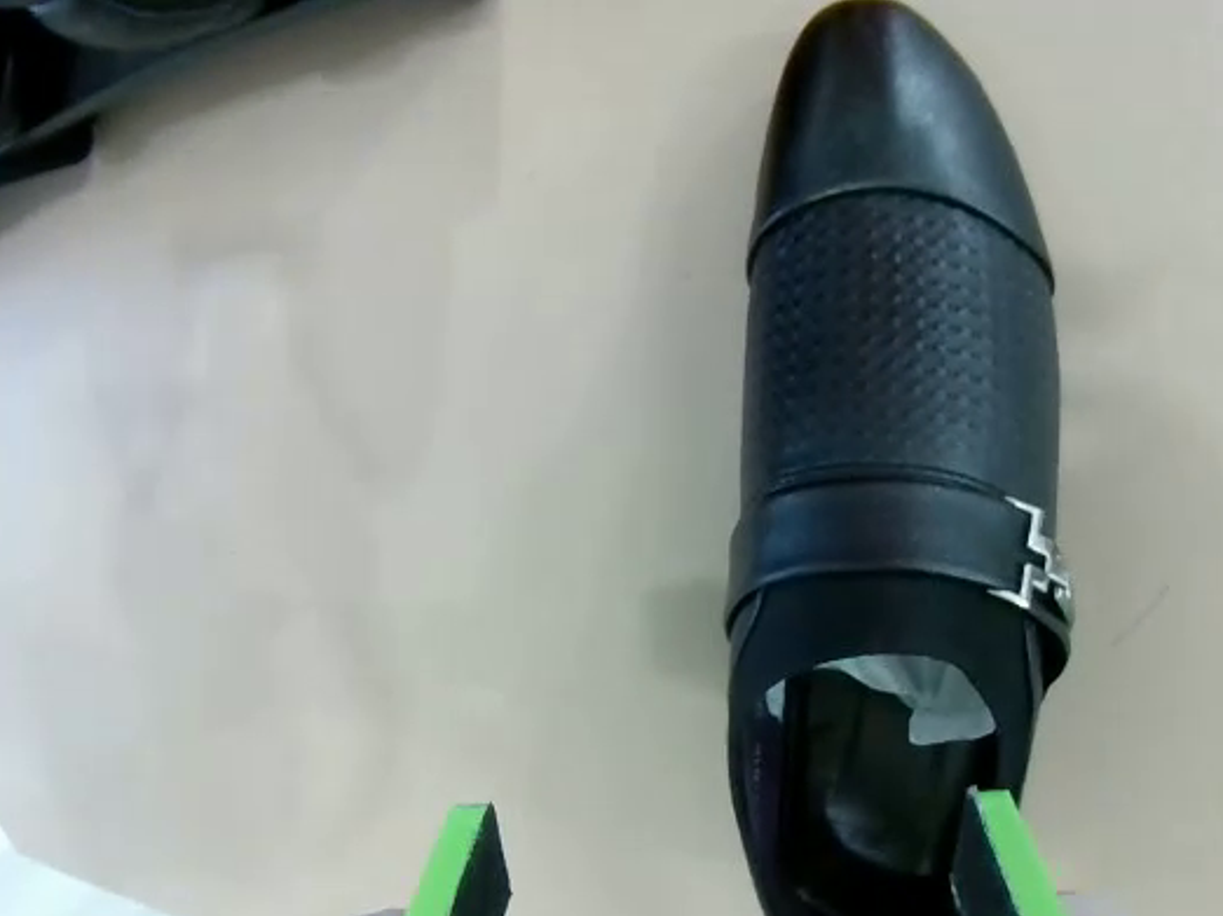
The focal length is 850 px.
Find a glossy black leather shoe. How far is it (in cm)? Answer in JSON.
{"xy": [898, 617], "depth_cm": 17.7}
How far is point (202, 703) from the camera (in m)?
0.34
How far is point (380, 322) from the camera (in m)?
0.28
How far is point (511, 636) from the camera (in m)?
0.30
